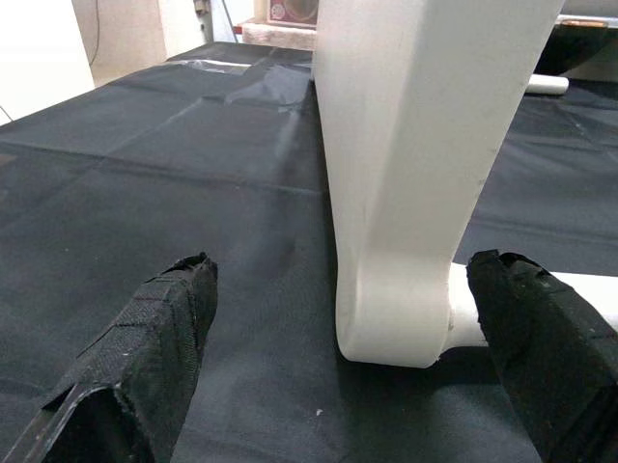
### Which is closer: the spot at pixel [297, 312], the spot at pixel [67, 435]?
spot at pixel [67, 435]

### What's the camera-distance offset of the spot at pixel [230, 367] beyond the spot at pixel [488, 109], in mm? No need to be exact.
76

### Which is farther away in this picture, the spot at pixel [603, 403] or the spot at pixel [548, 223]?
spot at pixel [548, 223]

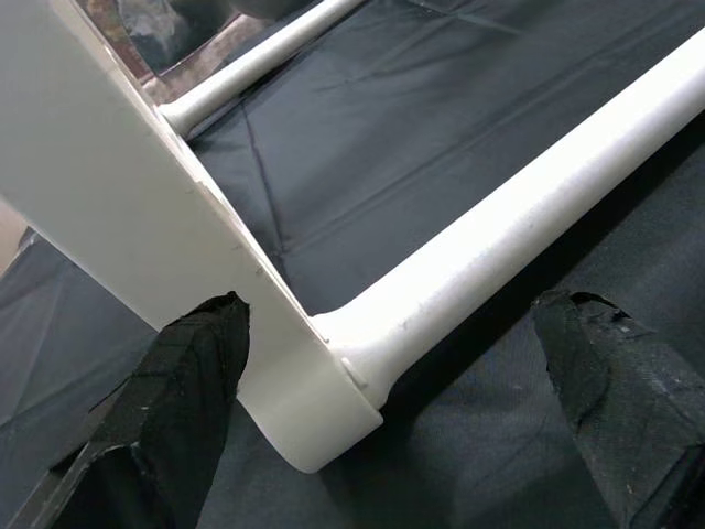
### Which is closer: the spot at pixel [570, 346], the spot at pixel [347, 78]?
spot at pixel [570, 346]

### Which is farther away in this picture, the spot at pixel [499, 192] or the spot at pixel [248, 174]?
spot at pixel [248, 174]

